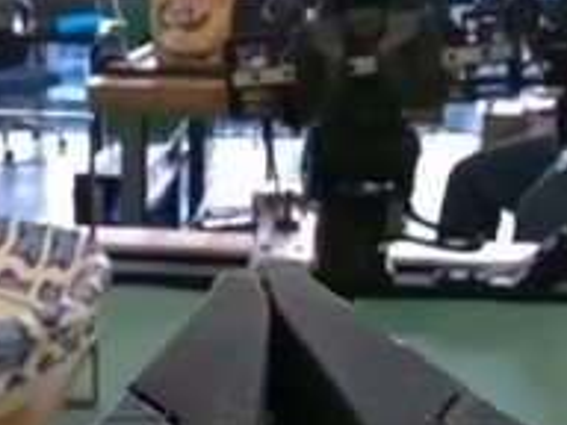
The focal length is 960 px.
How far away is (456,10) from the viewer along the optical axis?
643mm

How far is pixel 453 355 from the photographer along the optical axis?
701 mm

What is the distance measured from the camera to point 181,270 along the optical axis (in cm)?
80.6

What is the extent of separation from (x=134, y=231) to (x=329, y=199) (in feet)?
0.783

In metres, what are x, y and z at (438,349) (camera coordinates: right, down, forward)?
(0.108, 0.097, 0.705)

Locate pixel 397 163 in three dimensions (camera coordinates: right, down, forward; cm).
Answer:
(8.6, -3.9, 76.1)

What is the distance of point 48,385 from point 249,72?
25.5 centimetres

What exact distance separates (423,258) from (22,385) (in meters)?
0.465

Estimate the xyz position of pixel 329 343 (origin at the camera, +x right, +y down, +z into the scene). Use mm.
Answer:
(4, 12, 87)

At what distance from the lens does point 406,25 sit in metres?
0.597

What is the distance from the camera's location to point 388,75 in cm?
59.1

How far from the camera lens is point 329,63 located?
1.919ft

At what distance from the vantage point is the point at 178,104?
2.001 metres

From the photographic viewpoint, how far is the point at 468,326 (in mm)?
751

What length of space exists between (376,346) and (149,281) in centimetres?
72.5

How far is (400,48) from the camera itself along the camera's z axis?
591 mm
